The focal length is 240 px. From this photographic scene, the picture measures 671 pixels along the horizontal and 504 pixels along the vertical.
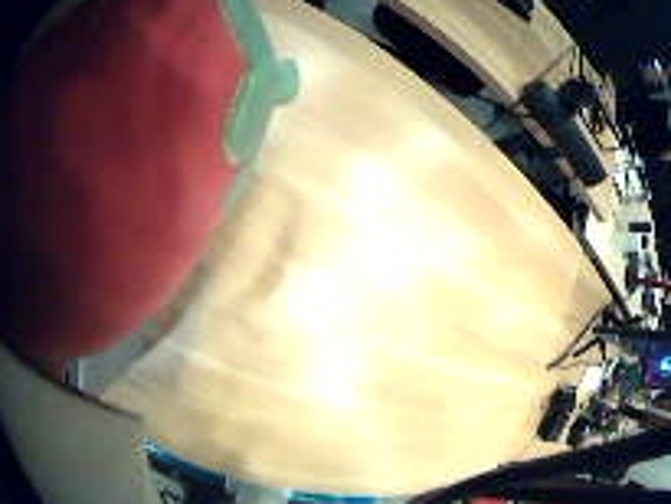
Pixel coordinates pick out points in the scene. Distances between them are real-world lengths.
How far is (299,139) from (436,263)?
28.4 cm

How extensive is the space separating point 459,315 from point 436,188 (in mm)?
230

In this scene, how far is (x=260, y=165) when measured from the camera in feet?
1.071

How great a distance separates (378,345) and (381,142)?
31.2 centimetres

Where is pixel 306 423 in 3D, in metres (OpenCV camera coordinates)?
(-0.063, 0.264, 0.346)

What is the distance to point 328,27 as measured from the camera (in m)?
0.327

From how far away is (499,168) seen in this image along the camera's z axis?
0.391 m

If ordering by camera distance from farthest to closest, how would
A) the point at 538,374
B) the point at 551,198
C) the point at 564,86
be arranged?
1. the point at 551,198
2. the point at 538,374
3. the point at 564,86

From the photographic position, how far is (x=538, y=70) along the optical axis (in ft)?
1.096

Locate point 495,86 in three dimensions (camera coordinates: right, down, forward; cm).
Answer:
(27.3, -31.5, 32.5)

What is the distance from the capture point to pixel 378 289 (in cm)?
36.0

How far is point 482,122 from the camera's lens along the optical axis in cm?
85.9

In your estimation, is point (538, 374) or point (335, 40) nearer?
point (335, 40)

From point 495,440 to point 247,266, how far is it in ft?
2.172

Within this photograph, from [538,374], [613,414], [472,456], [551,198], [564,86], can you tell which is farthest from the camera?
[551,198]

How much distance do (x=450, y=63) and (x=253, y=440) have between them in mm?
1045

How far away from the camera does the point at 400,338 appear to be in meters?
0.368

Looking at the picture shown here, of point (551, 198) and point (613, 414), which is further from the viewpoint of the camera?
point (551, 198)

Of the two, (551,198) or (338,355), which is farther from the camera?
(551,198)

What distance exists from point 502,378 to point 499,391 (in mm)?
33

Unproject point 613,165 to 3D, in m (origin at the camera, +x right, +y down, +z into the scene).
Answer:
(0.833, -0.280, 0.396)

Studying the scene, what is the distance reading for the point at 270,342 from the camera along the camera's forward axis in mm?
336

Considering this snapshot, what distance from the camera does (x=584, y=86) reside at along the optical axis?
0.224 m
